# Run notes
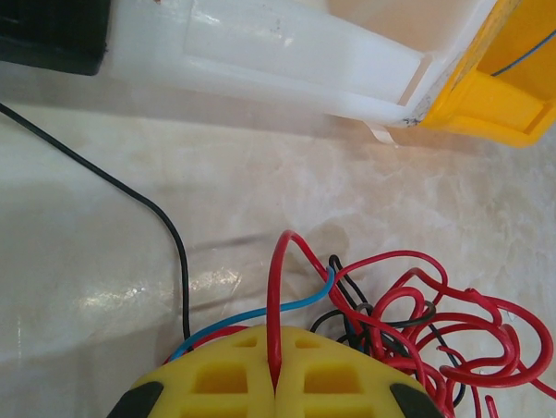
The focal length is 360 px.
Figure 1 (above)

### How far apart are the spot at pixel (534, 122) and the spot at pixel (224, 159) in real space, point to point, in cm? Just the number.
18.9

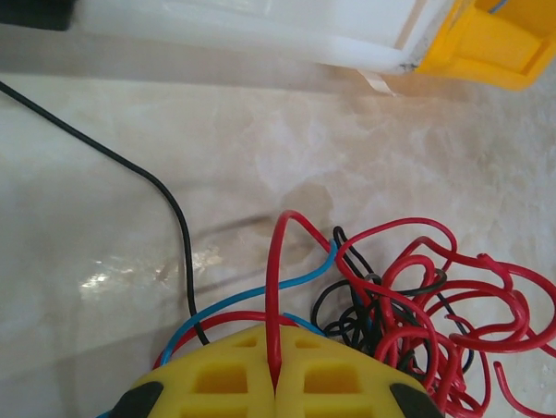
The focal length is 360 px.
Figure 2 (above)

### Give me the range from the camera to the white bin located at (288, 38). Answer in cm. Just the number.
10.4

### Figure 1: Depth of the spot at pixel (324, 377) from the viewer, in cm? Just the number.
7.3

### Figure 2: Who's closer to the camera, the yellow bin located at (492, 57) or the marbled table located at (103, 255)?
marbled table

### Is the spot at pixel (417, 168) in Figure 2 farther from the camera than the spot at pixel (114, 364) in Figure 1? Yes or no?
yes

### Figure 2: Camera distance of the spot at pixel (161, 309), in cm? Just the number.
10.2

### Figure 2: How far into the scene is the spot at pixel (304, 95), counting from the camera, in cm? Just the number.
14.9

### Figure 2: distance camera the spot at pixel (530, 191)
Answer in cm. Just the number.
26.7

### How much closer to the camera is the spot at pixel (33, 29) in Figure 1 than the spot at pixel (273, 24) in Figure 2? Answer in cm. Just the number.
2.8

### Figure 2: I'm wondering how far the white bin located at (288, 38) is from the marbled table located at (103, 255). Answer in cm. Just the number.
7.9

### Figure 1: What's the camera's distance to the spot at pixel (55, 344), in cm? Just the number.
9.0

